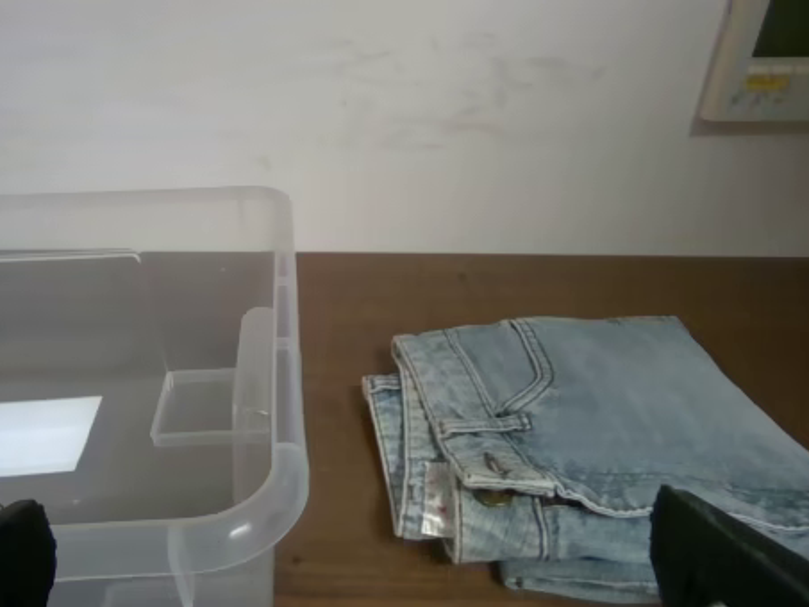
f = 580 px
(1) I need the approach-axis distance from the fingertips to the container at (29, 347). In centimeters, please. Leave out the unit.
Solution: 28.5
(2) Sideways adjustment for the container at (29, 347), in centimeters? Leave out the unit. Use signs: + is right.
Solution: -21.0
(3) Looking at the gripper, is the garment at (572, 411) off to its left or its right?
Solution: right
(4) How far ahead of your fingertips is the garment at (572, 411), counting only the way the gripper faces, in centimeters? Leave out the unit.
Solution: 20.9
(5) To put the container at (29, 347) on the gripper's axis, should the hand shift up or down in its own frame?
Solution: down
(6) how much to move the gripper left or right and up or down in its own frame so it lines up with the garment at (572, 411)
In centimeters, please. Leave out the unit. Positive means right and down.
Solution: (13.9, 11.5)
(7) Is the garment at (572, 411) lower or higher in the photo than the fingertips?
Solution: higher
